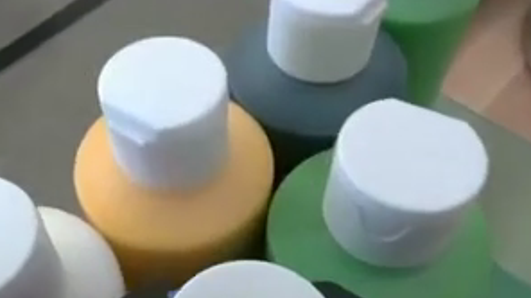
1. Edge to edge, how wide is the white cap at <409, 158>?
roughly 2.4 cm
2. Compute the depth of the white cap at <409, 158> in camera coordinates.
roughly 10.8 cm
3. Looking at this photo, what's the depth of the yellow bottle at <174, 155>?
roughly 12.5 cm
